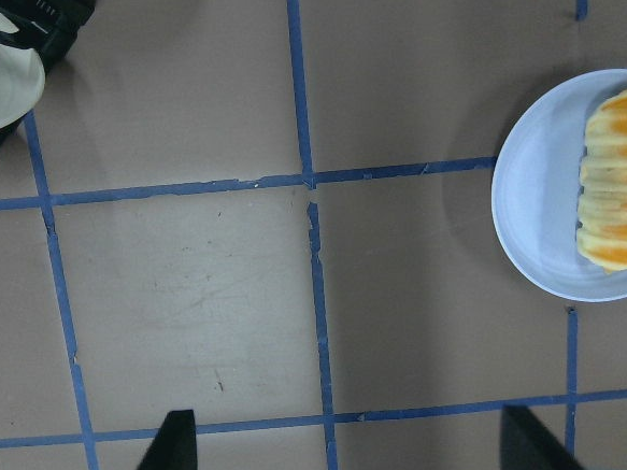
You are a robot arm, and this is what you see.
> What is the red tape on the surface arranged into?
The tape is blue, arranged in a grid
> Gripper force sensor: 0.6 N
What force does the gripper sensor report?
0.6 N
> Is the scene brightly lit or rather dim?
Rather dim, with soft shadows
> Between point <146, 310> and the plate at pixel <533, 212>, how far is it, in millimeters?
around 374 mm
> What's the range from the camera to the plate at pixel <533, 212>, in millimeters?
around 464 mm
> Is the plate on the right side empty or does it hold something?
It holds a yellowish, bread-like item with browned patches.
